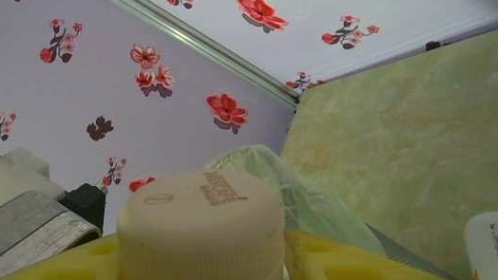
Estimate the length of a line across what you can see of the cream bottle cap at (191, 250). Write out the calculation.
True size ≈ 3.2 cm
Edges: (120, 250), (284, 250)
Apparent size = 284 − 120 = 164 px
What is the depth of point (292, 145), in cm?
85.4
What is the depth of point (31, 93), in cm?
76.8
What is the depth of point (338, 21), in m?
0.674
